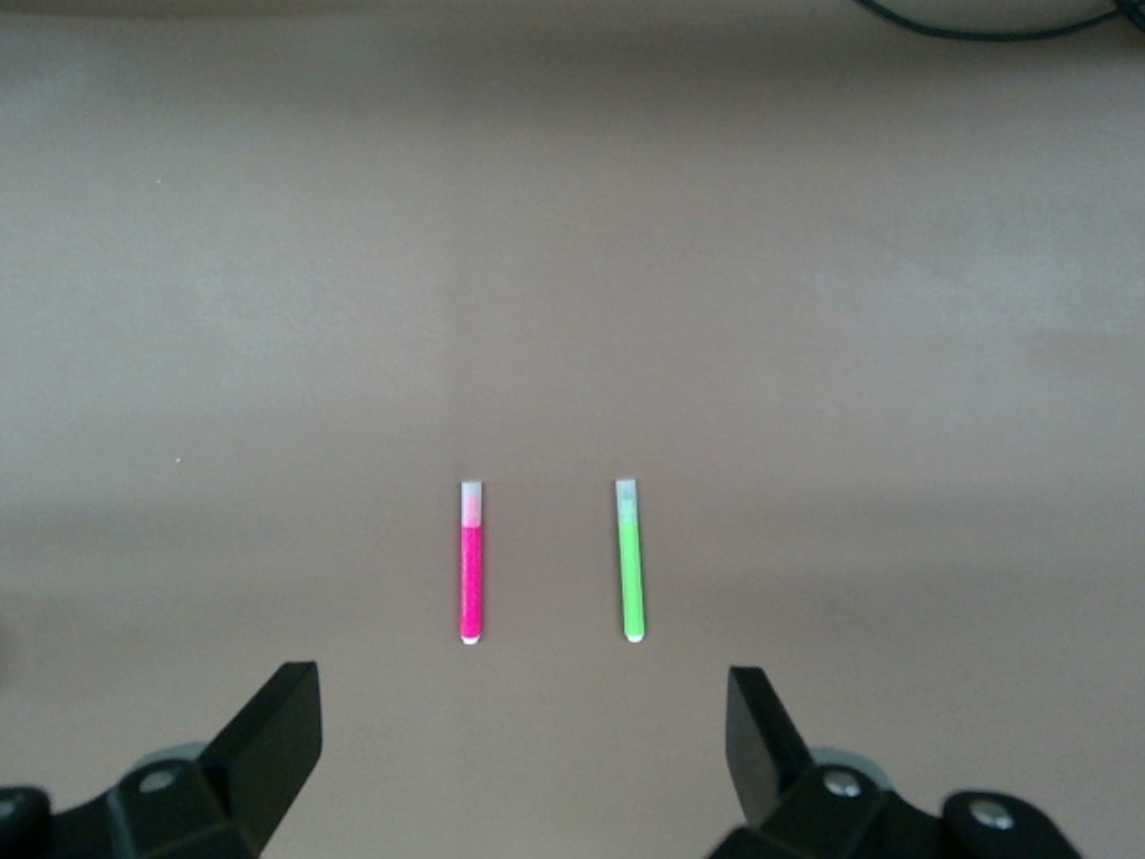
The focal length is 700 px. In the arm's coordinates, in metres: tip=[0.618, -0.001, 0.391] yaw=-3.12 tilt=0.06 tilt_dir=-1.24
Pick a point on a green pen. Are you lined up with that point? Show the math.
Green pen: at (627, 487)
Spot straight below the gripper: (569, 479)
Gap right in the image: about 0.047 m
Gap up in the image: about -0.007 m
Image right, in the arm's axes = (cos(yaw), sin(yaw)) = (cos(-3.12), sin(-3.12)) = (-1.000, -0.022)
Image up, in the arm's axes = (-sin(yaw), cos(yaw)) = (0.022, -1.000)
Move = gap right * image right + gap up * image up = 0.047 * (-1.000, -0.022) + (-0.007) * (0.022, -1.000) = (-0.047, 0.006) m
Goal = tip + move = (0.618, -0.001) + (-0.047, 0.006) = (0.571, 0.005) m
Distance to move = sqrt((-0.047)^2 + 0.006^2) = 0.047 m
Lined up (within 0.02 m)? 0.047 >= 0.02, so no
